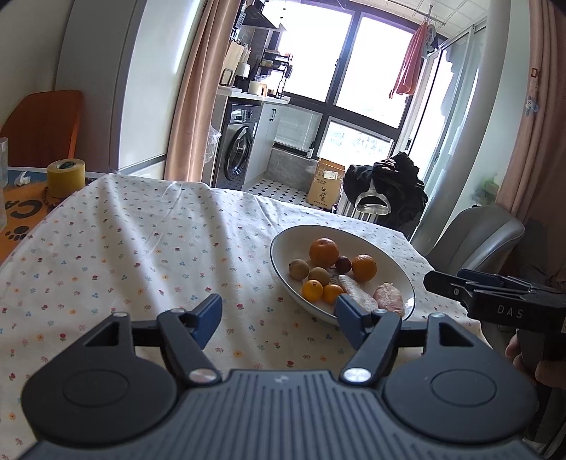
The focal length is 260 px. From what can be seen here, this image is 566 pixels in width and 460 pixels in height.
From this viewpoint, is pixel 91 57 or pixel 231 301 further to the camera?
pixel 91 57

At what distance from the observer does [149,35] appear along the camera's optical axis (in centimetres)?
64.3

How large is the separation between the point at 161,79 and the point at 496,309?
1.161m

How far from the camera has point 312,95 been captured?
2.559 metres

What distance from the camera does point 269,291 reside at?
0.311 m

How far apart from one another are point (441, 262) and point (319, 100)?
2.160 m

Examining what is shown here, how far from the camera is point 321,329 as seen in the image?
0.279 m

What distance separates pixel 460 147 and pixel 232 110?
53.36 inches

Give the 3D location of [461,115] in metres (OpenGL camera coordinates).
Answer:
(1.048, 0.697, -1.133)

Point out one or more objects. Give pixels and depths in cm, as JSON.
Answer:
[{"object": "bowl", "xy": [287, 244], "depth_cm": 36.1}, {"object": "flowered tablecloth", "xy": [142, 248], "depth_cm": 29.8}]

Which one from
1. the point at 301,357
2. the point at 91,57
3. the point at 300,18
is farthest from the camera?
the point at 300,18

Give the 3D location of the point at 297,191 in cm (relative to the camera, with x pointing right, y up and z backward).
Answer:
(18.7, 48.4, -282.5)

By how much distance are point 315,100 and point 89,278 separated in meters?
2.817

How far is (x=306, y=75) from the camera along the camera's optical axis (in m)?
2.488

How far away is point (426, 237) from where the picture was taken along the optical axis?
4.169 ft

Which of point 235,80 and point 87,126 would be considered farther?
point 235,80

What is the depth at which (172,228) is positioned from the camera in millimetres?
367

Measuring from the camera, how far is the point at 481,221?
0.975 meters
